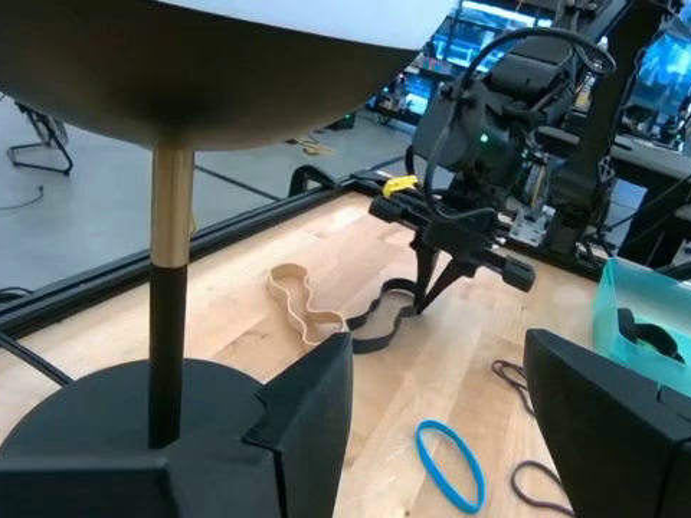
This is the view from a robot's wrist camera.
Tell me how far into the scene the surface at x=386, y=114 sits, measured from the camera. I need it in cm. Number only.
569.8
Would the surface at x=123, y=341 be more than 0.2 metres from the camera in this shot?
Yes
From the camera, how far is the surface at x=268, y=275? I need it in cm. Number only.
50.5
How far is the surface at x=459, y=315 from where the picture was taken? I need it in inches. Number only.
20.2
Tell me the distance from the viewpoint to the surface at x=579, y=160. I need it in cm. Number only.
64.2
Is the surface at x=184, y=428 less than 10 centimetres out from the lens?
No
